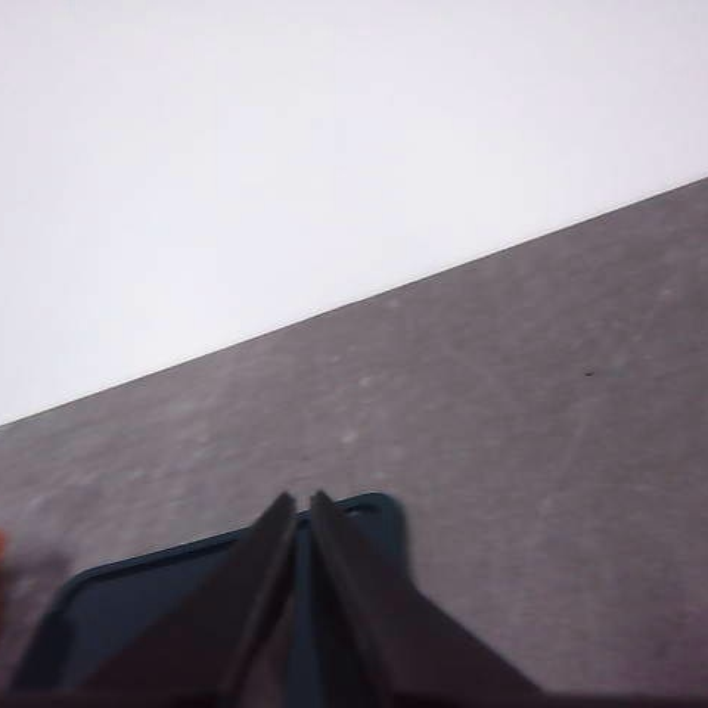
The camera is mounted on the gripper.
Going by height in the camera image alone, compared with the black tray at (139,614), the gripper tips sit higher.
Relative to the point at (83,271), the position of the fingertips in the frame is lower.
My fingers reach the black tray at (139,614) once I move 108 mm left, 254 mm down and 250 mm forward.
